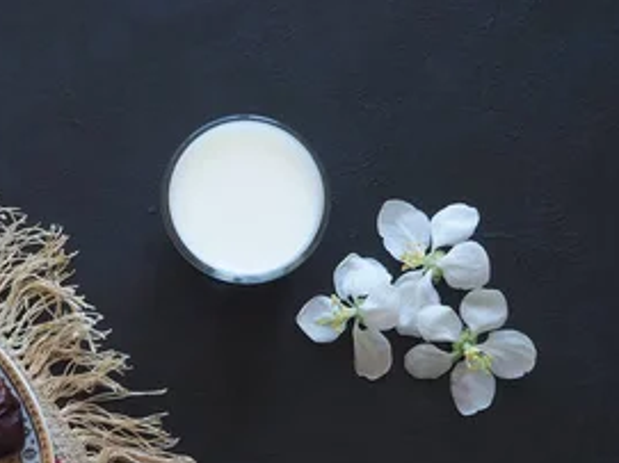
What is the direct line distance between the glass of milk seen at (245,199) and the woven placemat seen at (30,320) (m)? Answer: 0.083 metres
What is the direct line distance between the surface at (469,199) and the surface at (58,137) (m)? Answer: 0.141 metres
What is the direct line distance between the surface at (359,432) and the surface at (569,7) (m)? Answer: 0.162 metres
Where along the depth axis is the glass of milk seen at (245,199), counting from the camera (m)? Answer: 0.634 metres
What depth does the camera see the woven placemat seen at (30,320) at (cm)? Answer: 65.0 centimetres
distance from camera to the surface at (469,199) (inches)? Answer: 25.8 inches
